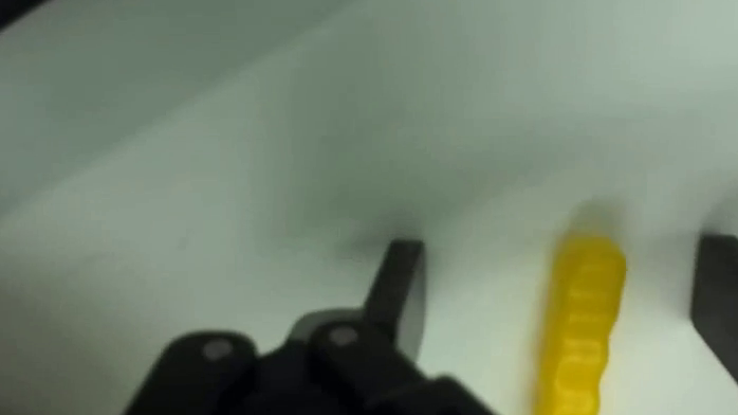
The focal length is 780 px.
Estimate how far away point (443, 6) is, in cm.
15.0
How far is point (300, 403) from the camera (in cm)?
11.4
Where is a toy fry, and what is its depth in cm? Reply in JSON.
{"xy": [580, 337], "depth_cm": 16.5}
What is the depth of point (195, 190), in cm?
15.8
